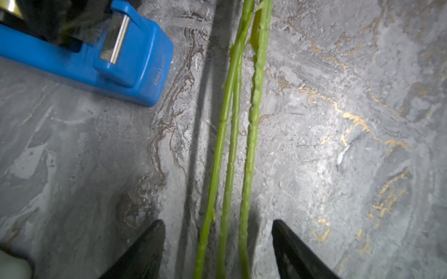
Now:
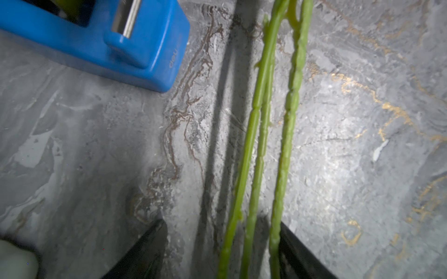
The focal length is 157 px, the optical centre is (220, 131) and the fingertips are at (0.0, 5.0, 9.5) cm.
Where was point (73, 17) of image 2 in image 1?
[65, 44]
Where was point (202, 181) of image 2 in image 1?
[186, 187]
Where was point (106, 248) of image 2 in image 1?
[97, 253]
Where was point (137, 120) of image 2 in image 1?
[126, 132]
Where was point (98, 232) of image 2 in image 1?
[89, 238]
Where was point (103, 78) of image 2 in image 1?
[95, 94]
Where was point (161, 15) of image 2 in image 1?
[145, 41]
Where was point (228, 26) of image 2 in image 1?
[207, 47]
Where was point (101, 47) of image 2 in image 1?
[91, 70]
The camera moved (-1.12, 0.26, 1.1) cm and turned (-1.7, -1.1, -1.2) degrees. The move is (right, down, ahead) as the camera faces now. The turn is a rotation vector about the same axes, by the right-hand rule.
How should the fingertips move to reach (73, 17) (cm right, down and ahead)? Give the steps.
Match in image 1: (65, 44)
Lens distortion: small
With the camera's turn undone = (65, 44) rotated by (1.7, 1.1, 1.2) degrees = (70, 36)
Parallax in y = 36 - 17 = 19 px
Pixels from centre = 36 - 131 = -95 px
Depth = (focal length * move down - pixels from centre * move ahead) / parallax = (157 * 0.26 - (-95) * 1.1) / 19 = (40.82 - (-104.5)) / 19 = 145.32 / 19 = 7.6 cm
Right of the camera: about -7.2 cm
Down from the camera: about -5.2 cm
Offset = (right, down, depth) - fingertips = (-7.2, -5.2, 7.6) - (0.0, 5.0, 9.5) = (-7.2, -10.2, -1.9) cm
Between the fingers? no
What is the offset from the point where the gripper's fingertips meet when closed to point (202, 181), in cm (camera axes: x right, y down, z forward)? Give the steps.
Match in image 1: (186, 187)
Lens distortion: small
With the camera's turn undone = (186, 187) rotated by (1.7, 1.1, 1.2) degrees = (188, 181)
Parallax in x = 188 - 202 = -14 px
Pixels from centre = 188 - 220 = -32 px
Depth = (focal length * move right - pixels from centre * move ahead) / parallax = (157 * (-1.12) - (-32) * 1.1) / (-14) = (-175.84 - (-35.2)) / (-14) = -140.64 / (-14) = 10.0 cm
Right of the camera: about -1.1 cm
Down from the camera: about 3.0 cm
Offset = (right, down, depth) - fingertips = (-1.1, 3.0, 10.0) - (0.0, 5.0, 9.5) = (-1.1, -2.0, 0.5) cm
Between the fingers? maybe
